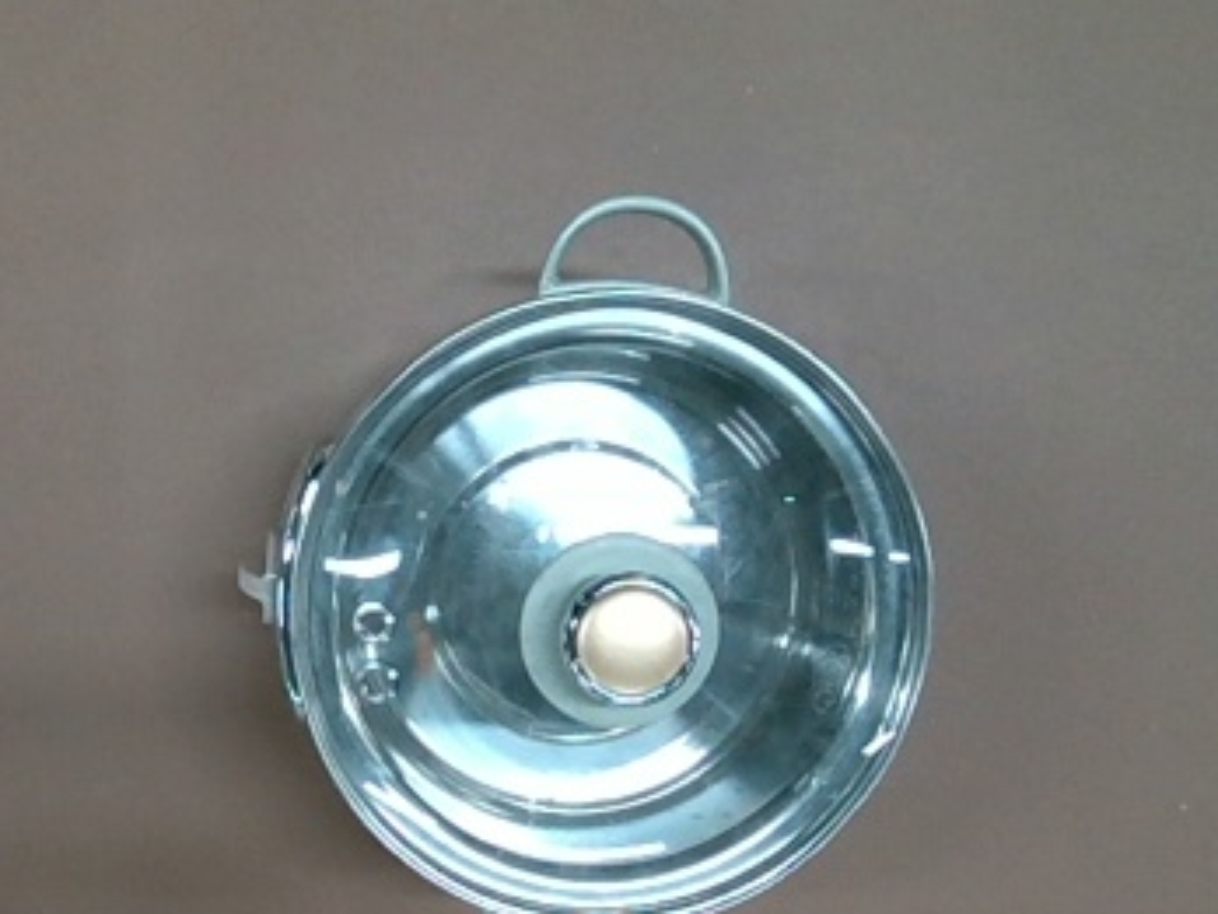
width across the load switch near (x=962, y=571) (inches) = Not in view.
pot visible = Yes.
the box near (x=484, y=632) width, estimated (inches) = Not in this picture.
